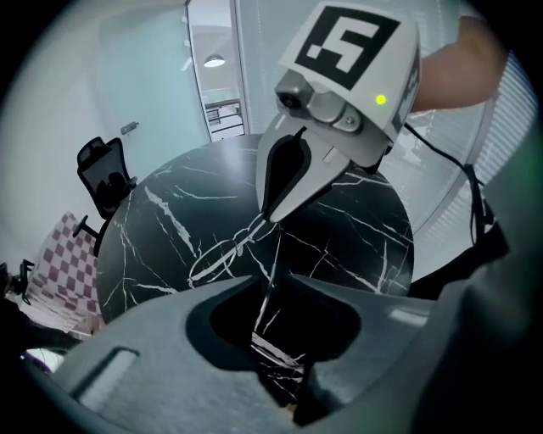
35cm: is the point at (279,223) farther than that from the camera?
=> no
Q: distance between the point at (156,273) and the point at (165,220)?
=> 10.9cm
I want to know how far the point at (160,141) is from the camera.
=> 103.4cm
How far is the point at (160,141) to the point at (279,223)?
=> 167.1cm
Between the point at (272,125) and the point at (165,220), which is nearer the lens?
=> the point at (272,125)
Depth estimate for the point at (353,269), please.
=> 13.3cm
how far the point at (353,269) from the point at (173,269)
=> 23.5cm
